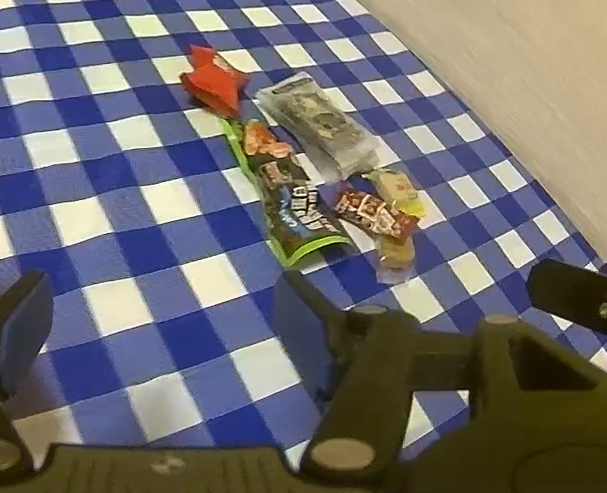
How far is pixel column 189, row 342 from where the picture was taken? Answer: Maybe 29.0 cm.
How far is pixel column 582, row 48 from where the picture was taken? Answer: Maybe 42.0 cm.
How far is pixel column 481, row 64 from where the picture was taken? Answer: Maybe 49.6 cm.
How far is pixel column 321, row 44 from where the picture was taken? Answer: Maybe 49.8 cm.
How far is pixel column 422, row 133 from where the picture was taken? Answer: Maybe 46.7 cm.
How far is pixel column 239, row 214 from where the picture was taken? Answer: Maybe 35.0 cm.
